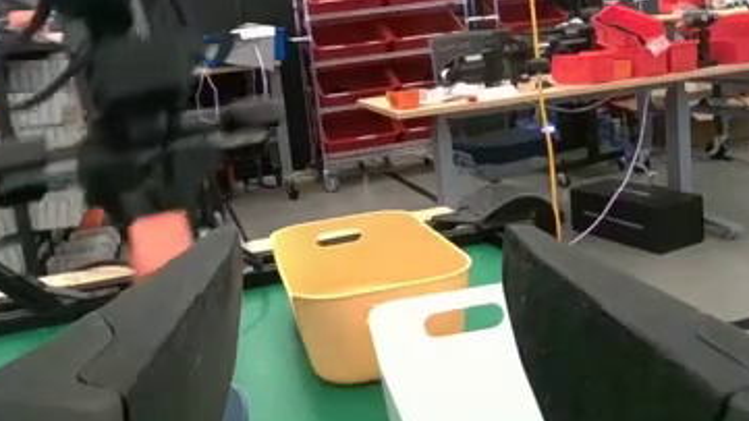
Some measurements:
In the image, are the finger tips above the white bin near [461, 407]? yes
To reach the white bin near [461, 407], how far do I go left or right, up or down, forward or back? 8.5 cm right, 24.0 cm down and 23.0 cm forward
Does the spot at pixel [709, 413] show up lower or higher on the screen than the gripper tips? lower
